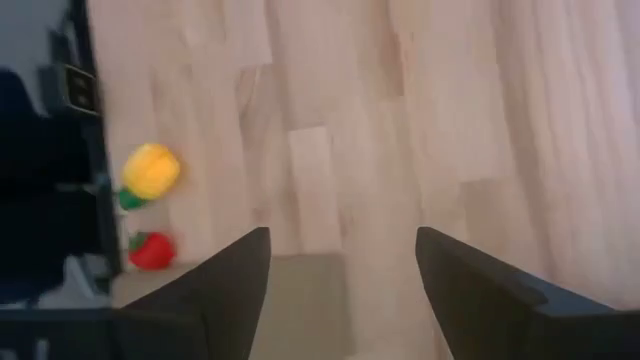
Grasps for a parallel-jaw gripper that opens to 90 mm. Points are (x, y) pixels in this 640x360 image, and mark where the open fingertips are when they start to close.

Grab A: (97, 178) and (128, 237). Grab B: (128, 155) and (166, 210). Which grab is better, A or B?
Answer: B

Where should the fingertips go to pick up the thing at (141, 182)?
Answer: [[125, 153], [183, 203]]

